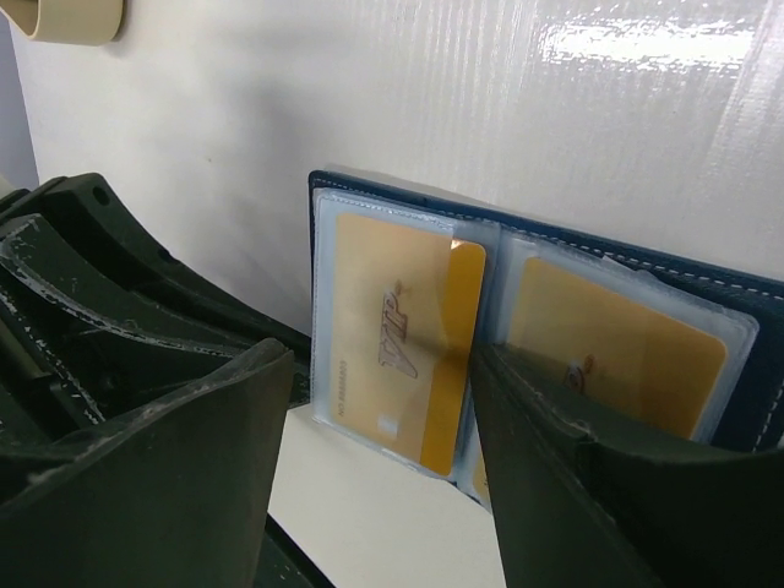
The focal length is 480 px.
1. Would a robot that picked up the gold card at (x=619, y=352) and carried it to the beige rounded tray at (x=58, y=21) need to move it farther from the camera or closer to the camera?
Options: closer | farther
farther
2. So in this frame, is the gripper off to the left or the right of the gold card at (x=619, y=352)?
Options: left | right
left
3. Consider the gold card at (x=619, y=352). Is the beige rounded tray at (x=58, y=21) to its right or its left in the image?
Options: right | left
left
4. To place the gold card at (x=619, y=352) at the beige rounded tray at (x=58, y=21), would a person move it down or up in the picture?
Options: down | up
up
